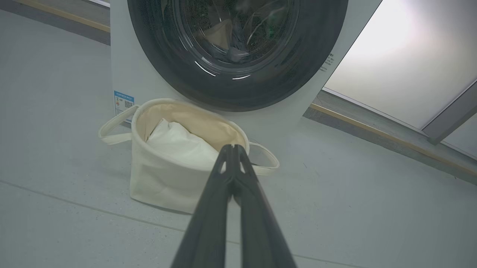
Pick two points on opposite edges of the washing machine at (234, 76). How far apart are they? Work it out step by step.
Actual size ≈ 63.6 cm
Opposite edges: (112, 76), (329, 76)
Size in the image = 329 − 112 = 217 px
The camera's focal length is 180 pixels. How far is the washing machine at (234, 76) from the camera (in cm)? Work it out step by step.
Distance = focal length × actual size / size in the image = 180 × 63.6 / 217 = 52.8 cm
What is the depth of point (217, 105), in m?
0.53
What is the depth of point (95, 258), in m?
0.38
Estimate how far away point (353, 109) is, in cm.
146.6
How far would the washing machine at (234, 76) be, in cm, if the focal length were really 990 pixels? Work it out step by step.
Distance = focal length × actual size / size in the image = 990 × 63.6 / 217 = 290.2 cm
